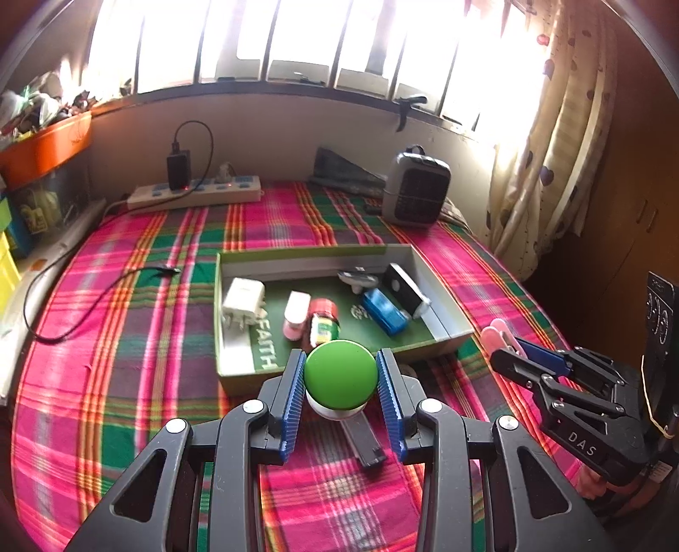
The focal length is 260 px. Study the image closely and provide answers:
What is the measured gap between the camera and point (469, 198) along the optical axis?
695mm

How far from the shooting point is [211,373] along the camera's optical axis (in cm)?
19.5

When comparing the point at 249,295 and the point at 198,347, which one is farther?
the point at 249,295

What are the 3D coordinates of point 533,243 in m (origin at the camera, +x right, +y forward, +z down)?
(0.530, 0.563, -0.124)

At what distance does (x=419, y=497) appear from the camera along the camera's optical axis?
14.6cm

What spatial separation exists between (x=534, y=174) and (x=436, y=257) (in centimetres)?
38.8

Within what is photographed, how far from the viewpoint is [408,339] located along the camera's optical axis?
265mm

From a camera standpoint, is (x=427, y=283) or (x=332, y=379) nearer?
(x=332, y=379)

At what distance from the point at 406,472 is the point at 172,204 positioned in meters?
0.499

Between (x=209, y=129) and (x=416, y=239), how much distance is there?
45.5 cm

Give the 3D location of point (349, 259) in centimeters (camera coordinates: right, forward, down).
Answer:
(1.3, 31.9, -3.5)

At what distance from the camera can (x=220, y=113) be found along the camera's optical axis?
392mm

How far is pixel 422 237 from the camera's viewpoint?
0.455 meters

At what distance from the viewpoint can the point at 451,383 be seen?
233 millimetres

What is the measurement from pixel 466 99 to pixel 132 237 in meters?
0.806

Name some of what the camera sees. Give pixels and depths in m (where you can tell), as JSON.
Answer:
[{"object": "smooth green dome", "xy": [340, 374], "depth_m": 0.109}, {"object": "shallow green cardboard tray", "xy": [441, 336]}]

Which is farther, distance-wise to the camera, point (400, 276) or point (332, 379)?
point (400, 276)

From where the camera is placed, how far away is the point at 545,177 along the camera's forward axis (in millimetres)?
566
